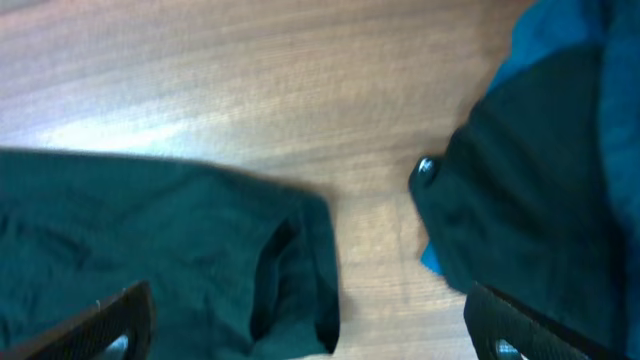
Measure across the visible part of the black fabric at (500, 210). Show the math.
Actual span ~ 14.1 cm
Edges: (423, 219), (604, 198)
Span in the image = sqrt((604 - 423)**2 + (219 - 198)**2) = 182 px
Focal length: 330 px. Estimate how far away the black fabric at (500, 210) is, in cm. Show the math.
Depth = focal length * actual span / span in the image = 330 * 14.1 / 182 = 25.6 cm
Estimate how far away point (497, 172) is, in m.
0.26
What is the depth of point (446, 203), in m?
0.26
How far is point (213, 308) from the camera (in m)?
0.31
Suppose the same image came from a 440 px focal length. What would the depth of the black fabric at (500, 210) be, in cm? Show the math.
Depth = focal length * actual span / span in the image = 440 * 14.1 / 182 = 34.1 cm
